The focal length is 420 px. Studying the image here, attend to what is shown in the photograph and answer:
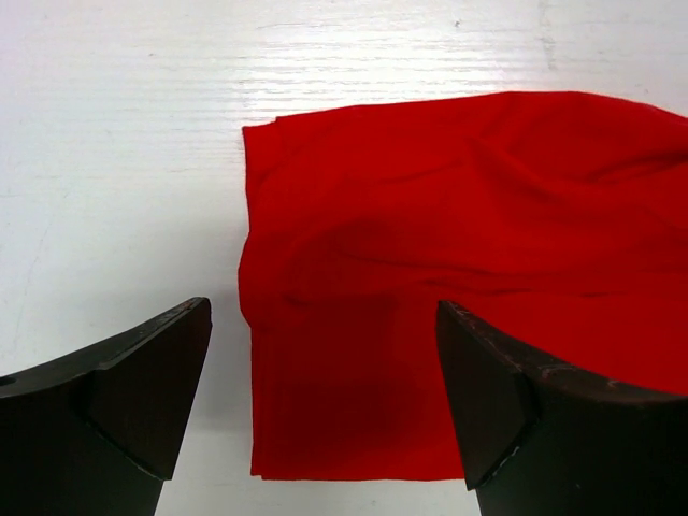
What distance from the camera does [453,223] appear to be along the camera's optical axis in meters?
0.168

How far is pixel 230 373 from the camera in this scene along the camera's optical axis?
0.207 m

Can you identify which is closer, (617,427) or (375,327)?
(617,427)

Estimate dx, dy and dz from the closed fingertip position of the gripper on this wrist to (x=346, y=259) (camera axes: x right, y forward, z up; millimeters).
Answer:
(10, 18, 18)

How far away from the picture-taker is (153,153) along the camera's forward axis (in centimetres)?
18.8

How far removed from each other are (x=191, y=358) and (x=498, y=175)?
0.439 feet

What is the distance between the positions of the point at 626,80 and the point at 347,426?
20.5 centimetres

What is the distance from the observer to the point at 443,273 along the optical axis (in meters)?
0.185

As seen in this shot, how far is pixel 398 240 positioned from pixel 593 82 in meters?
0.117

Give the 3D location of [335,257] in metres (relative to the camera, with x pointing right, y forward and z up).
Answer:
(0.000, 0.164, 0.002)

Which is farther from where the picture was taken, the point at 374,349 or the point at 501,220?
the point at 374,349

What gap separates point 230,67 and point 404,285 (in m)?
0.124

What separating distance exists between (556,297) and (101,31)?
23.7 centimetres

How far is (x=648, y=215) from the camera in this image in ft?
0.557

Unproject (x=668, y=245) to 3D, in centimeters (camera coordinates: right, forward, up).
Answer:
(14.6, 18.3, 0.7)

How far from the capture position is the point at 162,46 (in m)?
0.180

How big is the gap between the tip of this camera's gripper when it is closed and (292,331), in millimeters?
56

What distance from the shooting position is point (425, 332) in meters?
0.202

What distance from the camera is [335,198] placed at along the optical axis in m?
0.160

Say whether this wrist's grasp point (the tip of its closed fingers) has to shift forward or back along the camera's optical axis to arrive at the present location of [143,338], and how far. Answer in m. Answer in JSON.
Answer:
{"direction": "back", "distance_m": 0.045}

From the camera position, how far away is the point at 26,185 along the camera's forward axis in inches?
7.46

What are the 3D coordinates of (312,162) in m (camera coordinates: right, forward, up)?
(-0.009, 0.169, 0.040)

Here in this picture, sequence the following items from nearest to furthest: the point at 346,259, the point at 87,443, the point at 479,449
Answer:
the point at 87,443 < the point at 479,449 < the point at 346,259

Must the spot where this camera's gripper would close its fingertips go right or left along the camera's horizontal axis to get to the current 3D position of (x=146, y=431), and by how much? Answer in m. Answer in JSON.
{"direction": "left", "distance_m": 0.041}

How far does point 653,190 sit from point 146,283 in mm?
227

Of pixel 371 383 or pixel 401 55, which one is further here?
pixel 371 383

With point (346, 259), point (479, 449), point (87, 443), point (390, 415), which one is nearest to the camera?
point (87, 443)
